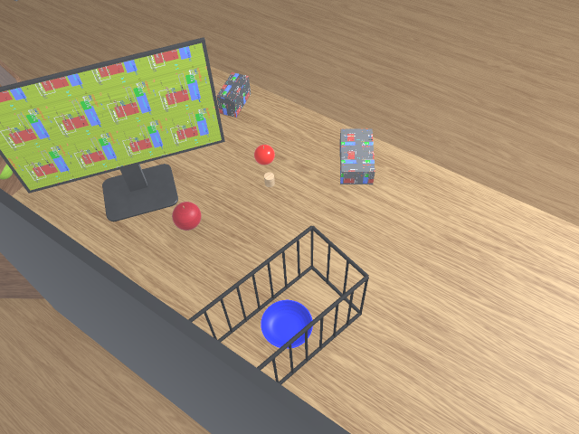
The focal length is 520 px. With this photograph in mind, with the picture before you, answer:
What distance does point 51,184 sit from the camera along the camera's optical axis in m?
1.427

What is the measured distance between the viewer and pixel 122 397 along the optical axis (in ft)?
6.024

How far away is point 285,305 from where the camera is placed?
1330 mm

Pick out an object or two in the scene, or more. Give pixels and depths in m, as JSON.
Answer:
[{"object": "bowl", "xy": [285, 323], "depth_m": 1.316}, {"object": "box", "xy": [233, 94], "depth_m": 1.690}, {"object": "monitor", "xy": [106, 124], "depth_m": 1.320}]

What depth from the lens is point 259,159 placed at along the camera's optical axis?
62.25 inches

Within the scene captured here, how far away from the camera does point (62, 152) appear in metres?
1.348

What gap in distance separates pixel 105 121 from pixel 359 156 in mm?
722

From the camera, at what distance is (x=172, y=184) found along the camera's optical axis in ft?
5.166

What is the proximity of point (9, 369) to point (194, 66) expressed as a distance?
1.409 metres

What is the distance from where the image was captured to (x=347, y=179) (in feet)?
5.066

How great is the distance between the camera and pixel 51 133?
1.287 metres

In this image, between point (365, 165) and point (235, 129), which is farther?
point (235, 129)

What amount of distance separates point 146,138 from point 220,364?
83.6 centimetres

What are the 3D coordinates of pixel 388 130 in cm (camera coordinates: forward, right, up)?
(252.4, 47.4, 41.5)

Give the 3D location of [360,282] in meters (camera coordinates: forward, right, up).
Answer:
(1.150, 0.155, -0.144)

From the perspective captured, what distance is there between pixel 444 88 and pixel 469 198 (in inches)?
52.21
